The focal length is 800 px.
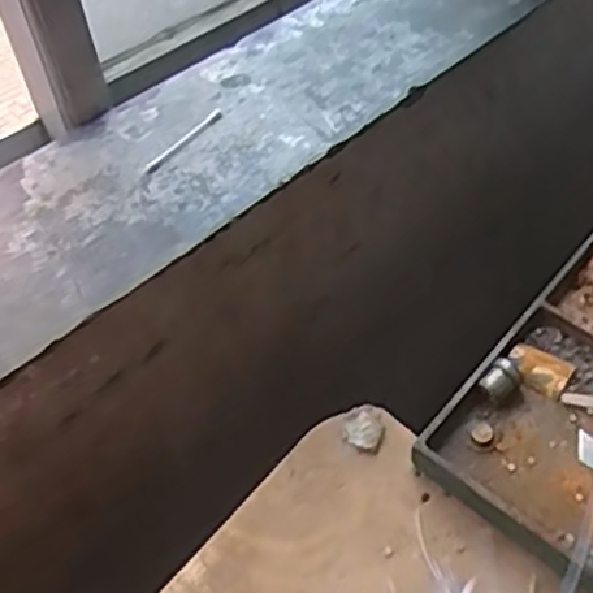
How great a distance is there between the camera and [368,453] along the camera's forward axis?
0.516m

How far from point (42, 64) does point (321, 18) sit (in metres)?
0.233

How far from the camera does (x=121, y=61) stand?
667mm

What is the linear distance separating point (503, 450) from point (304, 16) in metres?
0.396

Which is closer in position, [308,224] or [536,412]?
[536,412]

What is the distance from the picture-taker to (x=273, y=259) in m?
0.586

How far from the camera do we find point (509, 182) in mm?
810

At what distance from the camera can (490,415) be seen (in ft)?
1.674

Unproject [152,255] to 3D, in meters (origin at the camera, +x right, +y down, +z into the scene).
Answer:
(-0.089, -0.027, 0.509)

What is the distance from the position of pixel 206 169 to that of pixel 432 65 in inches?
7.83

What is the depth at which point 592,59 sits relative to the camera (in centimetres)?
80.0

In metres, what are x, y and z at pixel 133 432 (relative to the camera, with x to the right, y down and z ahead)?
(-0.112, 0.093, 0.589)

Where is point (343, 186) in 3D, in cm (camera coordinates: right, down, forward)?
(3.6, -8.3, 59.8)

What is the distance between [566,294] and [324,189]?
0.624 ft

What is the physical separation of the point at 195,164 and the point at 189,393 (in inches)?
6.67

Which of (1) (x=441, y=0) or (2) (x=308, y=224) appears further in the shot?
(1) (x=441, y=0)

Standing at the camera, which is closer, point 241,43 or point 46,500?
point 46,500

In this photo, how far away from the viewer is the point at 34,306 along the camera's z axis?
1.613 feet

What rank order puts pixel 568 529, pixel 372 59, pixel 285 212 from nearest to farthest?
pixel 568 529 → pixel 285 212 → pixel 372 59

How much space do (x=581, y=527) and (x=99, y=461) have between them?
1.047 ft

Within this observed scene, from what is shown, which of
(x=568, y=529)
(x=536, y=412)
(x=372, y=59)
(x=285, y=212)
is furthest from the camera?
(x=372, y=59)

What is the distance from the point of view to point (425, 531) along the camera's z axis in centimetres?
48.6

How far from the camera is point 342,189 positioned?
0.600m
